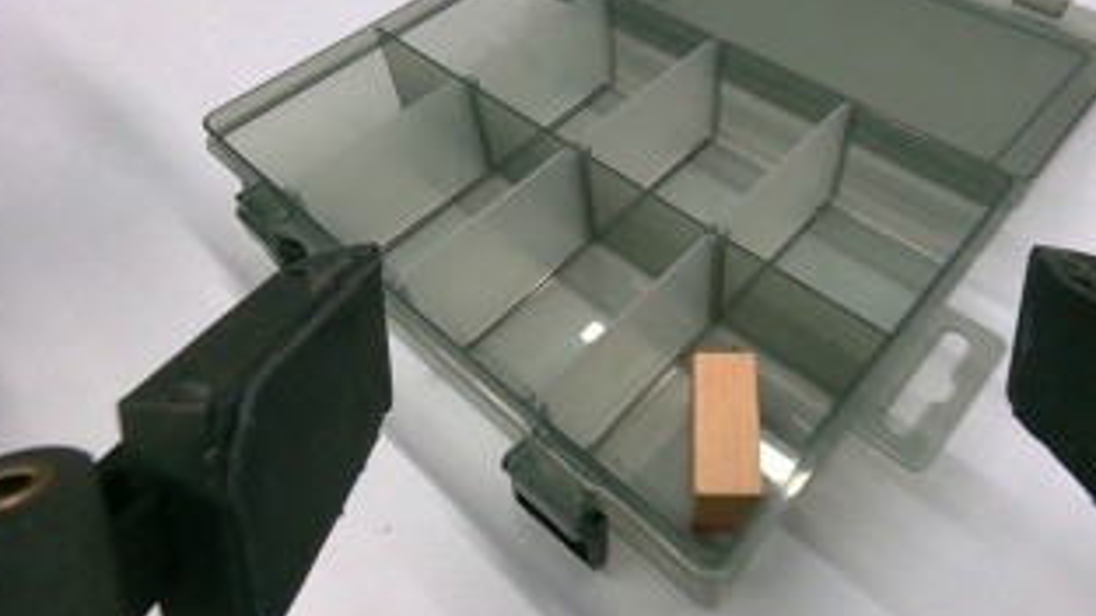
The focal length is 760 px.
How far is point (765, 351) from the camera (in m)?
0.208
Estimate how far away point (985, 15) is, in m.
0.305
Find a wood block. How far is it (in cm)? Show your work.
Position in the image: (726, 439)
Endpoints: (691, 442), (761, 442)
Apparent size = 761 - 691 = 70 px
Physical size ≈ 1.5 cm
Distance = focal length * physical size / apparent size = 760 * 1.5 / 70 = 16.3 cm
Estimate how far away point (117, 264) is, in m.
0.246
